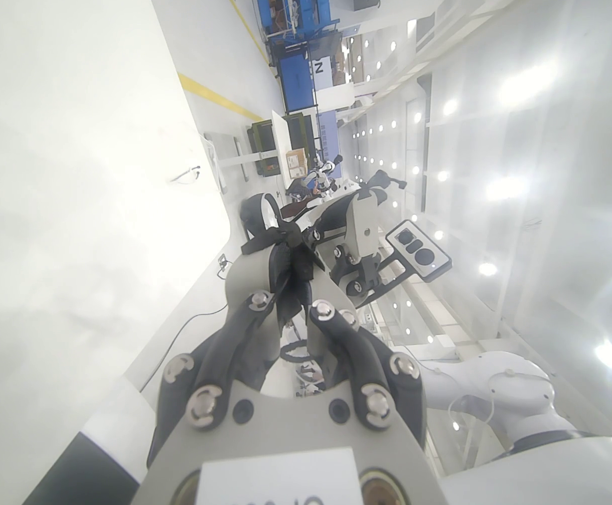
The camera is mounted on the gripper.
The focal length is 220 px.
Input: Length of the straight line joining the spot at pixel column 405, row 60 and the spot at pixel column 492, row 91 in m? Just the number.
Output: 2.29
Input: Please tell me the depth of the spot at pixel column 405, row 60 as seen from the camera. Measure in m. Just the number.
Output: 5.26
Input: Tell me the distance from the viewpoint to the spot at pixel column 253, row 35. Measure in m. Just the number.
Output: 3.63
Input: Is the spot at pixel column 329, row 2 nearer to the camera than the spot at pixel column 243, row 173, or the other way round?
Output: spot at pixel column 243, row 173
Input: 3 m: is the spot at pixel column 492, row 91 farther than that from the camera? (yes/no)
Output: yes
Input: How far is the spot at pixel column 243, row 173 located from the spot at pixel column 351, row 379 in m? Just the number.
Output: 2.64
